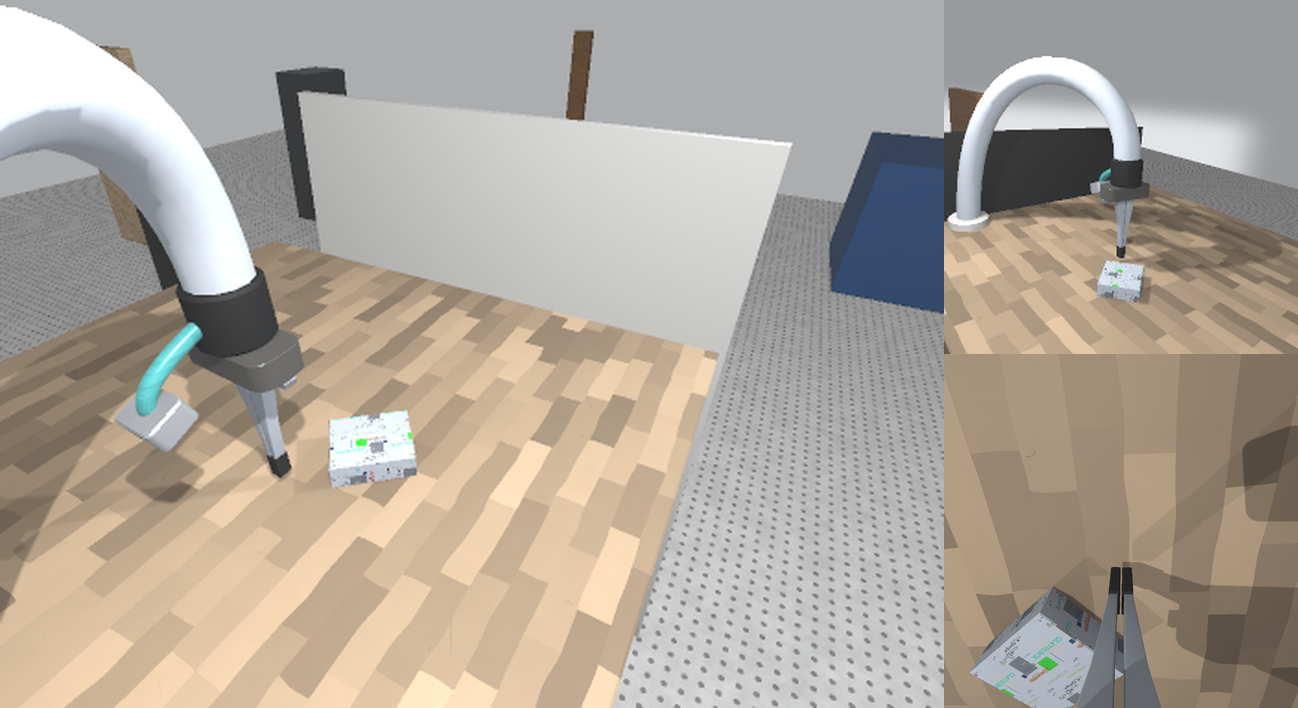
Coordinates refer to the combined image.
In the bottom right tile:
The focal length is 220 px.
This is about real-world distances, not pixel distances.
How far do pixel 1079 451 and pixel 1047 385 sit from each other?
0.032 m

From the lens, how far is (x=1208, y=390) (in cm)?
10.4

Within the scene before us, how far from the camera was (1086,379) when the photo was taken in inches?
4.09

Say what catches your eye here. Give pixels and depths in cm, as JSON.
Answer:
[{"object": "box", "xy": [1044, 653], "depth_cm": 14.4}]

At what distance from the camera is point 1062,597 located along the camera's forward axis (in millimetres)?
153

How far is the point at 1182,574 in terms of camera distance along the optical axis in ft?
0.478

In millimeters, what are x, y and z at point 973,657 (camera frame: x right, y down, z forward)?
(-124, 106, 186)

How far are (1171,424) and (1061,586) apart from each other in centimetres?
12.1

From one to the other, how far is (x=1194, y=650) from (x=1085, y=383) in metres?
0.192

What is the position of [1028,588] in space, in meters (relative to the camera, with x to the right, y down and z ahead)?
(-0.064, 0.040, 0.155)

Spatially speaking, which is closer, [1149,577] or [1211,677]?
[1149,577]

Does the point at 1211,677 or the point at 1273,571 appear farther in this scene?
the point at 1211,677

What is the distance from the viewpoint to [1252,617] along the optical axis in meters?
0.158

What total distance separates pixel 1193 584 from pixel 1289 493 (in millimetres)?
77

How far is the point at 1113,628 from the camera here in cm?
8.9

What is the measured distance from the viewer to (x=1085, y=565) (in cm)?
14.5

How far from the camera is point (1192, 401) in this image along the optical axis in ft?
0.347

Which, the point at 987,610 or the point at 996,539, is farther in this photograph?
the point at 987,610
